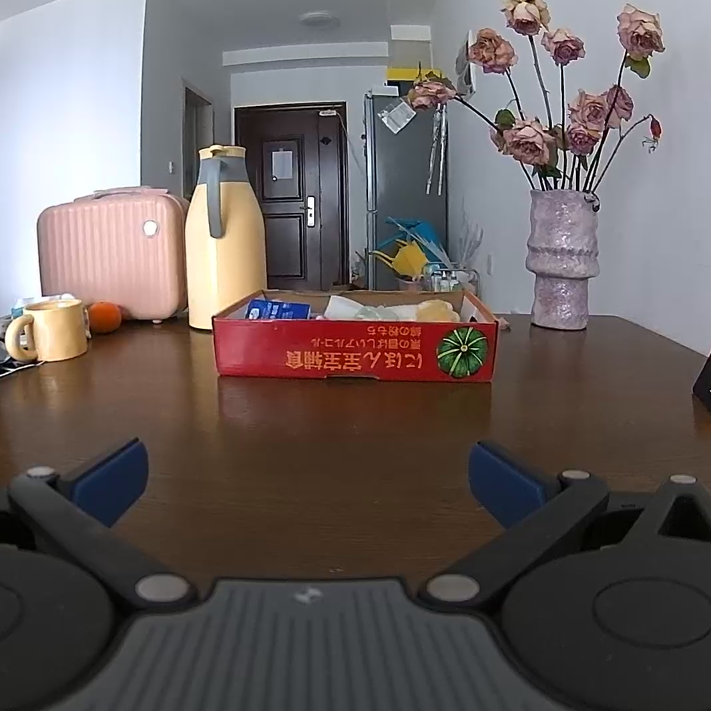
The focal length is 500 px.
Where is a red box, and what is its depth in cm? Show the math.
Position in the image: (251, 349)
Endpoints: (213, 329), (497, 338)
Apparent size = sqrt((497 - 213)^2 + (338 - 329)^2) = 284 px
Physical size: about 31.7 cm
Distance from the camera = focal length * physical size / apparent size = 500 * 31.7 / 284 = 55.8 cm
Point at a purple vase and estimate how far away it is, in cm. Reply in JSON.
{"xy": [562, 243], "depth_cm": 73.1}
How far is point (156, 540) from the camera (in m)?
0.268
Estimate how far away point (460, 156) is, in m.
2.669
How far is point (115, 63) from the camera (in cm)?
271.7
